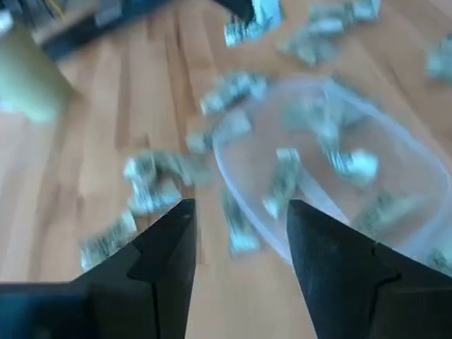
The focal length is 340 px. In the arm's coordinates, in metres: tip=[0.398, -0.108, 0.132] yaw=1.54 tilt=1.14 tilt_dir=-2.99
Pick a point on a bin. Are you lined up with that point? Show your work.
Bin: at (417, 190)
Going straight down, the gripper lands at: (307, 322)
Gap right in the picture ≈ 0.082 m
Gap up in the picture ≈ 0.065 m
Picture right, in the arm's axes = (cos(yaw), sin(yaw)) = (cos(1.54), sin(1.54)) = (0.031, 1.000)
Picture up, in the arm's axes = (-sin(yaw), cos(yaw)) = (-1.000, 0.031)
Move = gap right * picture right + gap up * picture up = 0.082 * (0.031, 1.000) + 0.065 * (-1.000, 0.031) = (-0.062, 0.084) m
New position = tip + move = (0.398, -0.108) + (-0.062, 0.084) = (0.336, -0.024) m
Distance to move = sqrt((-0.062)^2 + 0.084^2) = 0.104 m
Lined up (within 0.02 m)? 0.104 >= 0.02, so no
